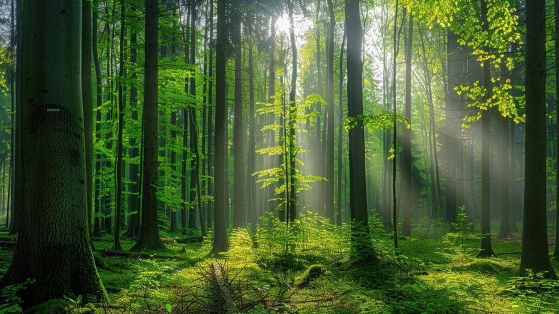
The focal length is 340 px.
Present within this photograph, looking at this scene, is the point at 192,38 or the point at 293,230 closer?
the point at 293,230

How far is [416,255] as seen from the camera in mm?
11173

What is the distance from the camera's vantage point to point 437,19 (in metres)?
9.49

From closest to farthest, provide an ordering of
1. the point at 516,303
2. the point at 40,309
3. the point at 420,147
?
the point at 40,309 < the point at 516,303 < the point at 420,147

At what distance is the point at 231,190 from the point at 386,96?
2279 centimetres

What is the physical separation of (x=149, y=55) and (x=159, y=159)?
6.44 m

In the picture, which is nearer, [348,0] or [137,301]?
[137,301]

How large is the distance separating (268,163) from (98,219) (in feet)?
50.6

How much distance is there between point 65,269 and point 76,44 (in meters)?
2.88

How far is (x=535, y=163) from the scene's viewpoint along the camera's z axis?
690cm

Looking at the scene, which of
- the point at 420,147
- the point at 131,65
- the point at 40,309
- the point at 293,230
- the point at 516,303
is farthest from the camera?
the point at 420,147

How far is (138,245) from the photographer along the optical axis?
10.6 metres

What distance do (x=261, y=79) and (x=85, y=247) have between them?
2559 cm

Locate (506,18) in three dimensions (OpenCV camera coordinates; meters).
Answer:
(5.53, -3.36, 8.40)

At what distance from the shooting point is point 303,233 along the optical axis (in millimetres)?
9211

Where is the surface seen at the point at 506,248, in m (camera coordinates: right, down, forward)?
(8.68, 3.51, 13.18)

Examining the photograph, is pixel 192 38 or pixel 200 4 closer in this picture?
pixel 200 4

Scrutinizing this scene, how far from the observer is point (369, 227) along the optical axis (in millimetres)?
8468

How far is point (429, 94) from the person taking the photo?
796 inches

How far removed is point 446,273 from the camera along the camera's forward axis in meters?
6.30

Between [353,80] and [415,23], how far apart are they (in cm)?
1411

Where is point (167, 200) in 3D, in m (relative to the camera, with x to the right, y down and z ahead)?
(-4.74, 1.84, 14.44)

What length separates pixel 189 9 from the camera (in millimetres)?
17574
